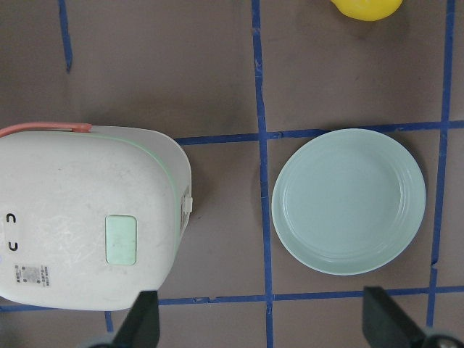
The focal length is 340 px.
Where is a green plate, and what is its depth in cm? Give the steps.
Position in the image: (349, 196)
Edges: (272, 201), (425, 201)
Size in the image = 425 - 272 = 153 px
True size ≈ 20.5 cm
Depth = focal length × true size / size in the image = 340 × 20.5 / 153 = 45.6 cm
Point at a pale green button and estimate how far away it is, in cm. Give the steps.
Position in the image: (121, 226)
Edges: (106, 240), (135, 240)
Size in the image = 135 - 106 = 29 px
True size ≈ 2.5 cm
Depth = focal length × true size / size in the image = 340 × 2.5 / 29 = 29.3 cm
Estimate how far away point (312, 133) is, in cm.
44.7
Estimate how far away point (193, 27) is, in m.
0.422
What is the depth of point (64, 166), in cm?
27.5
